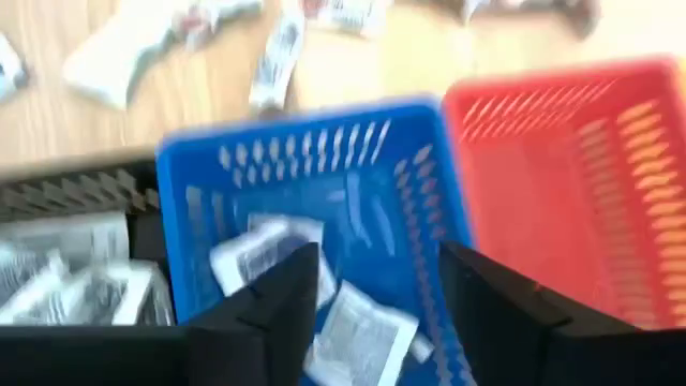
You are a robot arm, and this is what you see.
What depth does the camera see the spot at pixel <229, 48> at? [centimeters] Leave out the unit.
19.3

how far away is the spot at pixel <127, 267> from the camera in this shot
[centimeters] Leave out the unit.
15.1

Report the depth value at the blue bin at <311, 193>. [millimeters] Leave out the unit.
185

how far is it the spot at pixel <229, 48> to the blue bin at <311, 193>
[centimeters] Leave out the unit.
9.4

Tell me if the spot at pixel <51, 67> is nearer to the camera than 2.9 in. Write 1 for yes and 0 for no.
0

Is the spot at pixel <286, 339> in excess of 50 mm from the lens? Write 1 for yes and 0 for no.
1

